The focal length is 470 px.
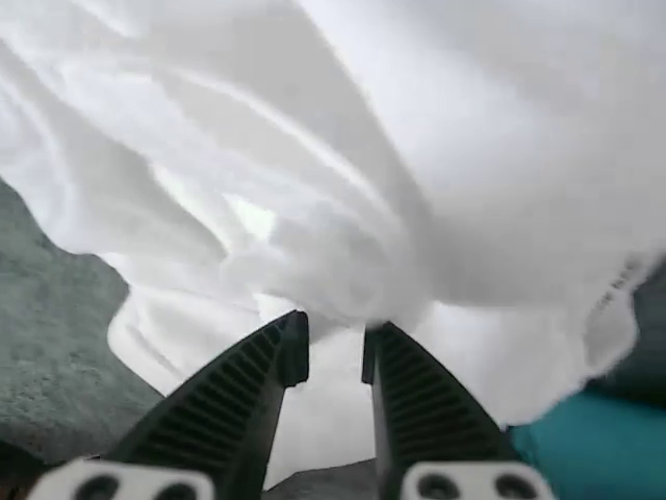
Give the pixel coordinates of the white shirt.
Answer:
[415,157]

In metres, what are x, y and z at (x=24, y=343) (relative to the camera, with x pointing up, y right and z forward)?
(-0.036, -0.124, 0.183)

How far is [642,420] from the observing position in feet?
0.484

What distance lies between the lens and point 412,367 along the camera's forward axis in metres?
0.107

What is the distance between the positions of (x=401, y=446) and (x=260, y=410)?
2.8 cm

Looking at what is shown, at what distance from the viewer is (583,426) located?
155 mm

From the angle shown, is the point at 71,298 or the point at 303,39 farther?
the point at 71,298

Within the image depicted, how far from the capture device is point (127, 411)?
0.668ft

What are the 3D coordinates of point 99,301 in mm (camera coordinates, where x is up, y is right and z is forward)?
(-18, -85, 165)

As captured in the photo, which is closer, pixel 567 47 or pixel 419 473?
pixel 419 473

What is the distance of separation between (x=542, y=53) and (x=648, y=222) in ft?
0.179

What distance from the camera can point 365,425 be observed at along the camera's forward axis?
18.8cm

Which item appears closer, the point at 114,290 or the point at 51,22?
the point at 51,22

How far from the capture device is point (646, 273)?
0.133m

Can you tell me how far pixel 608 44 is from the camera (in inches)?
3.91

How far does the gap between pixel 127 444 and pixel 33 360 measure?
140 millimetres

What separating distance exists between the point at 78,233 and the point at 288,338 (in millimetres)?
65

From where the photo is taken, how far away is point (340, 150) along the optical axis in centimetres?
10.8
